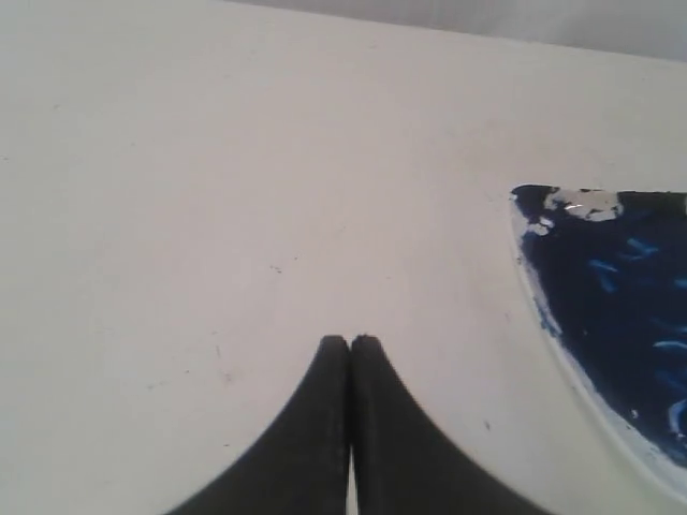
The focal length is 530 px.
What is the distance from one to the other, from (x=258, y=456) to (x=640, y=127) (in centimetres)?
56.1

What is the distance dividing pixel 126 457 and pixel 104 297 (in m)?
0.094

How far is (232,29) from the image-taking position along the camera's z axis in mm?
581

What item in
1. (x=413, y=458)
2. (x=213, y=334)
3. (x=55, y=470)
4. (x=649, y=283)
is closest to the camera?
(x=413, y=458)

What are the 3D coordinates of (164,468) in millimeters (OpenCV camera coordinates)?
(-76, 100, 229)

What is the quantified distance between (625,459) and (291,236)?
218 millimetres

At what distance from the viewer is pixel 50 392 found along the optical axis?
248mm

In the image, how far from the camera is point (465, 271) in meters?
0.340

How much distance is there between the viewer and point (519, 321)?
314 millimetres

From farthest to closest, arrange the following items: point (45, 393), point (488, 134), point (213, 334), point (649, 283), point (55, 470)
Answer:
point (488, 134) → point (649, 283) → point (213, 334) → point (45, 393) → point (55, 470)

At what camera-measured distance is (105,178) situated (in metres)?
0.368

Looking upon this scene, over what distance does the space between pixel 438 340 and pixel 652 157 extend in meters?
0.321

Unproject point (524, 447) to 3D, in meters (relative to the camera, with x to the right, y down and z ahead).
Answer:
(0.087, 0.102, 0.254)

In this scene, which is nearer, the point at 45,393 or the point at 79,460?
the point at 79,460

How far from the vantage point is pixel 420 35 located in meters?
0.629

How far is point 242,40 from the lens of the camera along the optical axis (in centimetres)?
56.6

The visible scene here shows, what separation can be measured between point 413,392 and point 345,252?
104 mm

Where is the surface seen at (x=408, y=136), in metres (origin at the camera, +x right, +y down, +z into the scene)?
(0.058, -0.085, 0.460)

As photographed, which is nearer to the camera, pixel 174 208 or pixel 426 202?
pixel 174 208

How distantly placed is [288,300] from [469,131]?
0.863 ft

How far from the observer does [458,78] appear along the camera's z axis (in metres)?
0.557

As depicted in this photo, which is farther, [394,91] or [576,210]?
[394,91]

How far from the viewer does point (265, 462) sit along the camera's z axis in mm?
70
